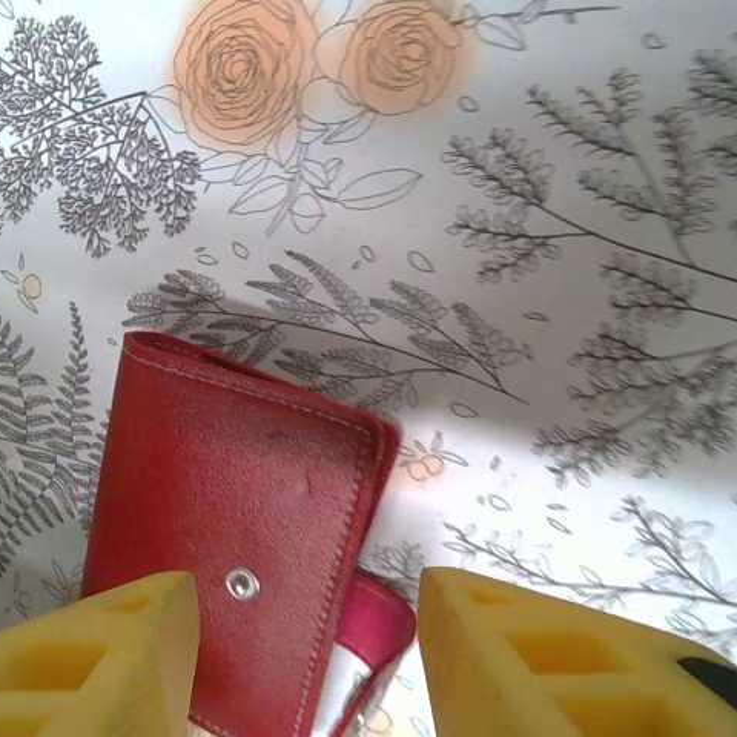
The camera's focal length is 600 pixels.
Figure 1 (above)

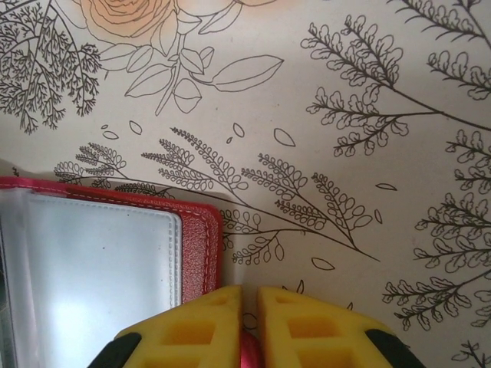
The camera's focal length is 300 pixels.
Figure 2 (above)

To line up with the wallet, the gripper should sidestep left.
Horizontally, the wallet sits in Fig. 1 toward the left.
